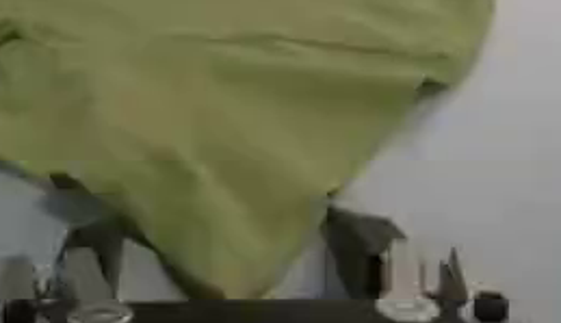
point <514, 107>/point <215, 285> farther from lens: Point <514, 107>
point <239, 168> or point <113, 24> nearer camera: Point <239, 168>
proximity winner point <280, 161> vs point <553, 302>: Point <553, 302>
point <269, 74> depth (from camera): 0.298 meters
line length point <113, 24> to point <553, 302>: 0.218 meters
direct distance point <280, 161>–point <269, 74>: 0.054 meters
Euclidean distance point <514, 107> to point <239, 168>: 0.120 meters
